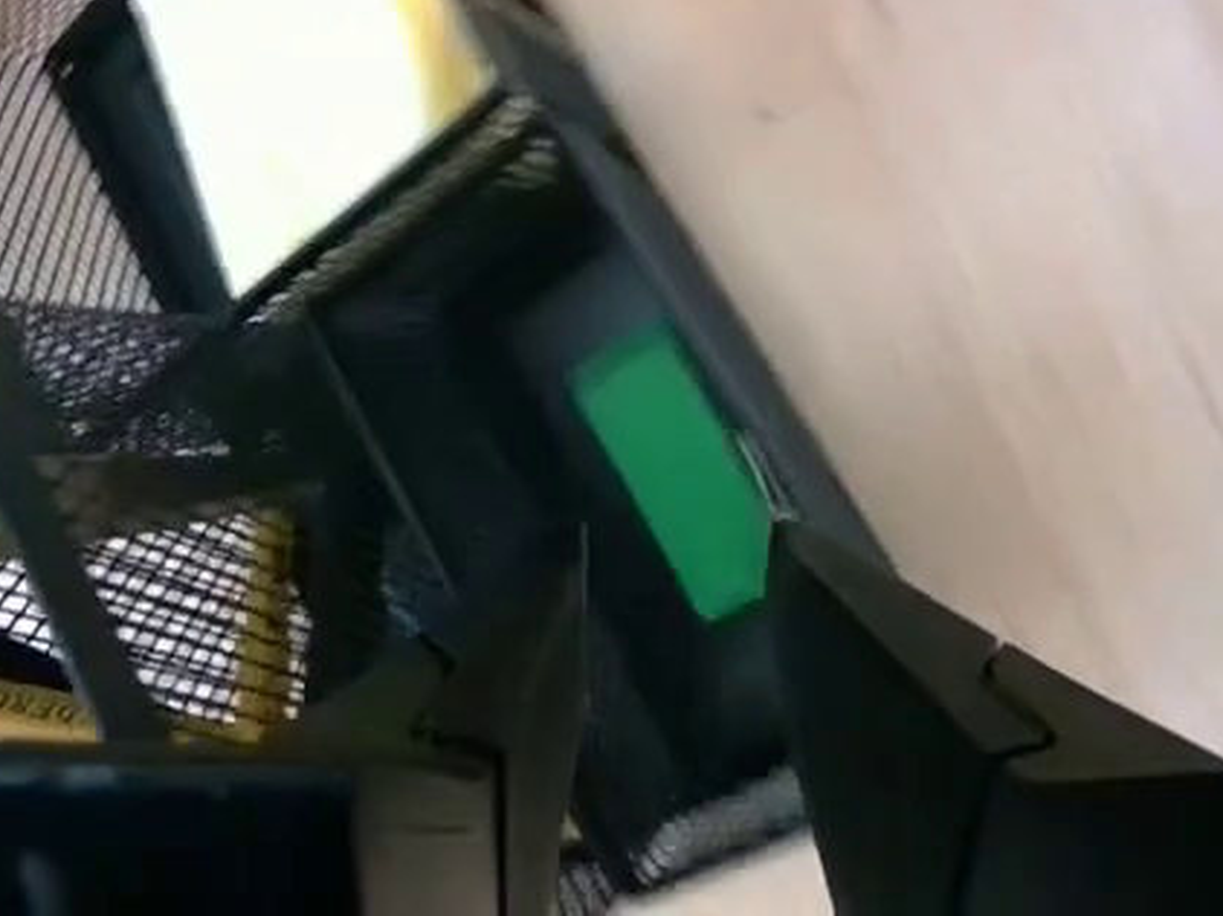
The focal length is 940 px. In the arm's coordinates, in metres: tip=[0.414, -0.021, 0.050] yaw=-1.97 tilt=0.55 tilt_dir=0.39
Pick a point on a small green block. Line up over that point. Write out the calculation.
Small green block: at (670, 479)
Spot straight below the gripper: (779, 526)
Error right in the image: about -0.016 m
Error up in the image: about 0.008 m
Image right, in the arm's axes = (cos(yaw), sin(yaw)) = (cos(-1.97), sin(-1.97)) = (-0.389, -0.921)
Image up, in the arm's axes = (-sin(yaw), cos(yaw)) = (0.921, -0.389)
Move = error right * image right + error up * image up = -0.016 * (-0.389, -0.921) + 0.008 * (0.921, -0.389) = (0.014, 0.012) m
New position = tip + move = (0.414, -0.021) + (0.014, 0.012) = (0.428, -0.009) m
Distance to move = sqrt(0.014^2 + 0.012^2) = 0.018 m
Lined up before moving (within 0.02 m)? 0.018 < 0.02, so yes
